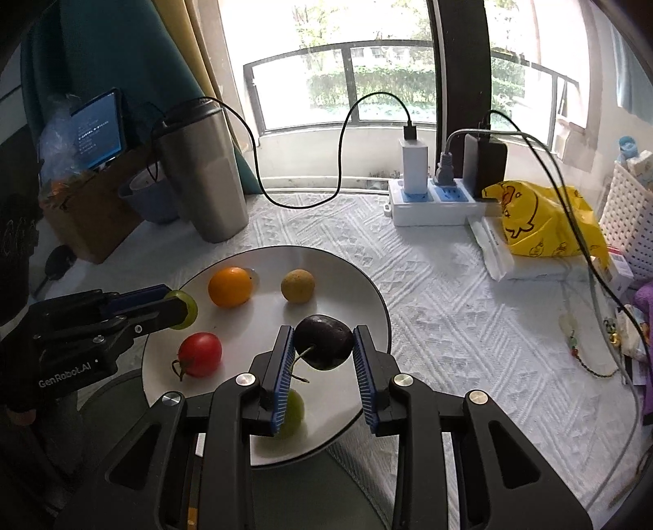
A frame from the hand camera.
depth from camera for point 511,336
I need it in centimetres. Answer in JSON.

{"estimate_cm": 14}

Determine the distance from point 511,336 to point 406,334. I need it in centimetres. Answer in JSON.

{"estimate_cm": 8}

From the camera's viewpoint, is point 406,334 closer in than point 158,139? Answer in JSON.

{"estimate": true}

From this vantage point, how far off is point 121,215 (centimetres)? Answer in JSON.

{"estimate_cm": 34}

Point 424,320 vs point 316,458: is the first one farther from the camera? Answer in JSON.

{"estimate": true}

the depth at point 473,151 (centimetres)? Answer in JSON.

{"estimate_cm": 21}

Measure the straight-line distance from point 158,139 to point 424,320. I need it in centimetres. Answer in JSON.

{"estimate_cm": 30}

